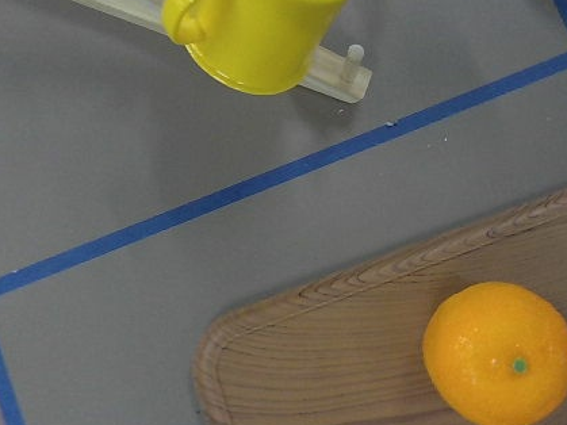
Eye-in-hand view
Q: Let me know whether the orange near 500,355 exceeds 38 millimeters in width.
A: yep
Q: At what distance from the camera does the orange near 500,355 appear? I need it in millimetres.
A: around 305 millimeters
